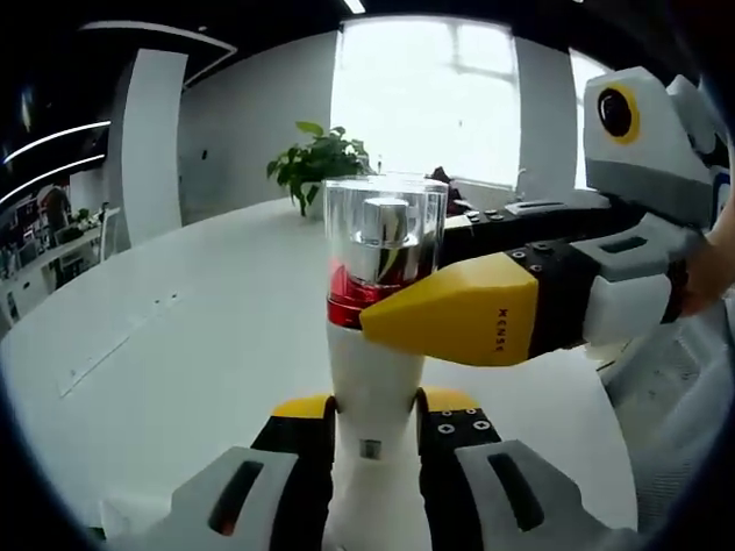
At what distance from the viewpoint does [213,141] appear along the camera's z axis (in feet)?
7.434

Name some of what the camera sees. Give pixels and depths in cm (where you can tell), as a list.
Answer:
- bottle (375,383): 8.4 cm
- bright window (426,91)
- white table (194,310): 28.4 cm

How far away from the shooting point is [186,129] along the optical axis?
226.0cm

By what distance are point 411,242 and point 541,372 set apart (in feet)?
0.782

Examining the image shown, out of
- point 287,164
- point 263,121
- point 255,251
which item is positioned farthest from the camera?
point 263,121

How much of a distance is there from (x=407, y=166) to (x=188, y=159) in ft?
9.370

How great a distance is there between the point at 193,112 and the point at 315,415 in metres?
3.906

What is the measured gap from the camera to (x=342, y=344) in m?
0.082

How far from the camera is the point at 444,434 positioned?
0.066 m

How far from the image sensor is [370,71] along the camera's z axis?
177.0 cm

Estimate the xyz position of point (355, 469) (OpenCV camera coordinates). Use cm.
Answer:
(-0.9, 12.8, 12.6)

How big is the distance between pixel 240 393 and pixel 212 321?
0.133m

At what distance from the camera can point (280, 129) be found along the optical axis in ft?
6.932

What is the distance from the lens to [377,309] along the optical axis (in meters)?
0.071

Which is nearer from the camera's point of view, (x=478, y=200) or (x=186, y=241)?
(x=186, y=241)

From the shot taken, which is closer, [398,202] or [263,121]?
[398,202]

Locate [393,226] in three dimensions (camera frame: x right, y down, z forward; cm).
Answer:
(0.7, -1.4, 6.8)

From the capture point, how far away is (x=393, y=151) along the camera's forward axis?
6.740 feet
